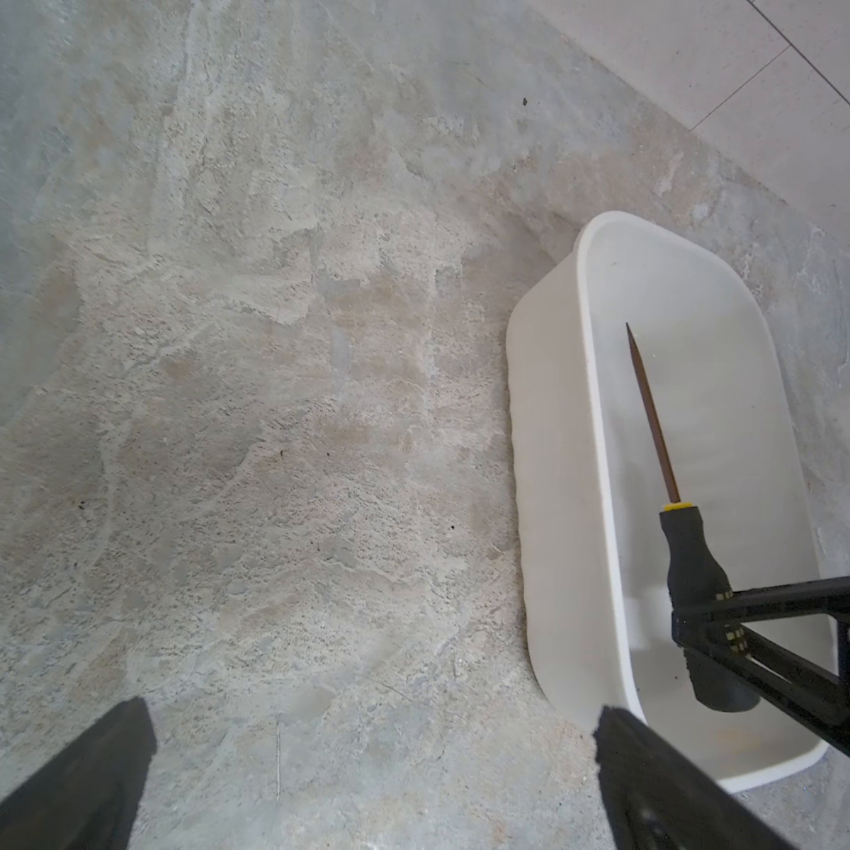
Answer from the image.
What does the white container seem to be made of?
It seems to be made of plastic.
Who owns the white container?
I can't tell who owns the white container from the photo.
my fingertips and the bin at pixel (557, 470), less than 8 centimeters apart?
no
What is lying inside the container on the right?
A screwdriver-like tool
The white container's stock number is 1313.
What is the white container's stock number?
The white container's stock number is 1313.
